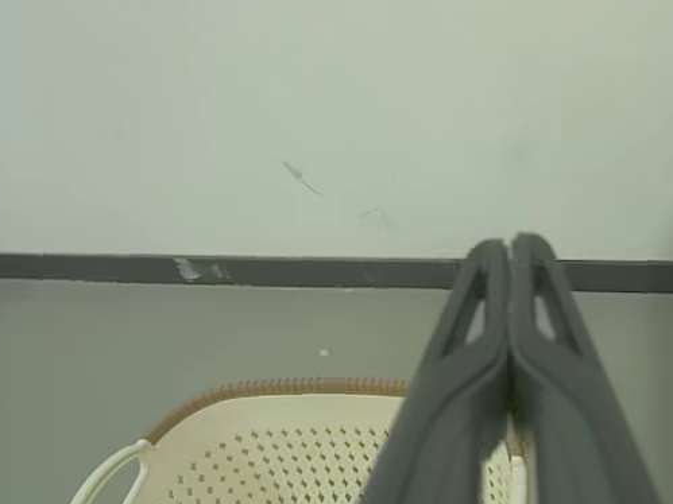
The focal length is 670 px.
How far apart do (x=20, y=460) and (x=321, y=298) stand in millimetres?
357

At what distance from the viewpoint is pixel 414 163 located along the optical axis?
0.697 meters

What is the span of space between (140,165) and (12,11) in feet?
0.654

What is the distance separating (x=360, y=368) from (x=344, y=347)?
0.043 meters

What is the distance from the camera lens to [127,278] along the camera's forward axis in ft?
3.200

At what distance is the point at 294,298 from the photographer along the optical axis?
86.1 centimetres

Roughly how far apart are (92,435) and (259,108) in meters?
0.391

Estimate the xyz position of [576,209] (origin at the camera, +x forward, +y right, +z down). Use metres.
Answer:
(0.665, 0.253, -0.045)

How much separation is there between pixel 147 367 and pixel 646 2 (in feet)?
2.181

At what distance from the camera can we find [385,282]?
82.7cm

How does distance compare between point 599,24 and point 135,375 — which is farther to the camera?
point 135,375

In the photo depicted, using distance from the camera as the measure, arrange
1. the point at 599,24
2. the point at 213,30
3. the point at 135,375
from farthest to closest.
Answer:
the point at 135,375 → the point at 213,30 → the point at 599,24

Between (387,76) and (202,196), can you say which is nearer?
(387,76)

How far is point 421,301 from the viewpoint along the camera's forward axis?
800 millimetres

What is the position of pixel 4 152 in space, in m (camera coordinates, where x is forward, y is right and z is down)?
(0.891, -0.394, -0.122)

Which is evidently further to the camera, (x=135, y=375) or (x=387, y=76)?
(x=135, y=375)

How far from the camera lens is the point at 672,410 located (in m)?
0.590

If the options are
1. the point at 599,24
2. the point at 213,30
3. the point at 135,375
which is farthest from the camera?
the point at 135,375

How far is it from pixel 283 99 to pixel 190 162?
15.9cm

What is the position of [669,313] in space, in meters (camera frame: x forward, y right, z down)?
(0.676, 0.366, 0.069)

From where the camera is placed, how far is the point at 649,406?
0.597m

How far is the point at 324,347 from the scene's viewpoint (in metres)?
0.782

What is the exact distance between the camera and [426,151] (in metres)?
0.679
